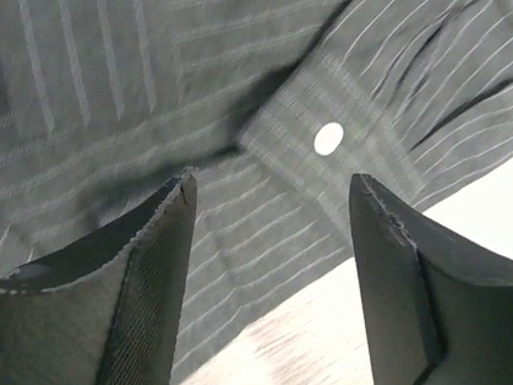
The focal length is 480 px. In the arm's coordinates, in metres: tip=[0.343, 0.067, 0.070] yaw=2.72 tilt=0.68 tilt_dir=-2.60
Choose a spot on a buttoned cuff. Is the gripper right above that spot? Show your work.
Buttoned cuff: pixel (327, 137)
Where the gripper would land: (224, 129)
Gap right in the picture ≈ 0.045 m
Gap up in the picture ≈ -0.010 m
Picture right, in the arm's axes = (cos(yaw), sin(yaw)) = (cos(2.72), sin(2.72)) = (-0.912, 0.409)
Picture up, in the arm's axes = (-sin(yaw), cos(yaw)) = (-0.409, -0.912)
Move = gap right · picture right + gap up · picture up = 0.045 · (-0.912, 0.409) + (-0.010) · (-0.409, -0.912) = (-0.037, 0.028) m
New position = tip + move = (0.343, 0.067) + (-0.037, 0.028) = (0.306, 0.095) m
Distance to move = √((-0.037)² + 0.028²) = 0.046 m
Lined up (within 0.02 m)? 0.046 ≥ 0.02, so no
